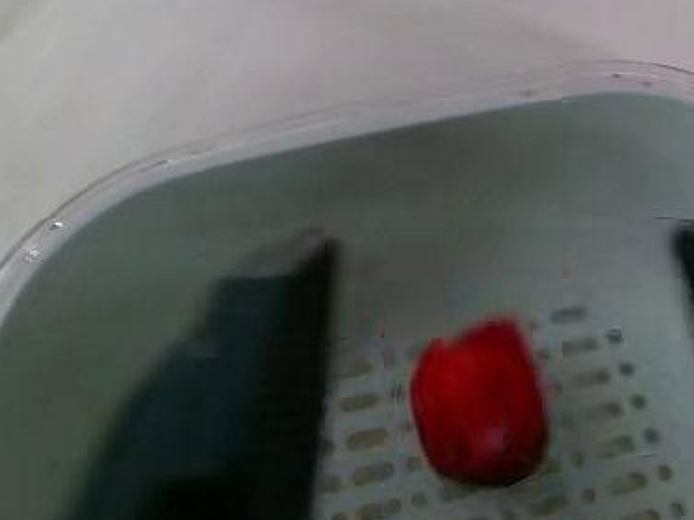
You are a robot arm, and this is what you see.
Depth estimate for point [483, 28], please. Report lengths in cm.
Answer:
Close to 21.4 cm.
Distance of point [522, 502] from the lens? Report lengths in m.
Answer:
Point [522, 502] sits about 0.153 m away.
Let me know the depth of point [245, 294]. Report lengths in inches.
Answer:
The camera is 3.1 in from point [245, 294].
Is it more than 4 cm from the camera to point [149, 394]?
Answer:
Yes
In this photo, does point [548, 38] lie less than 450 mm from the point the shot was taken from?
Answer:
Yes
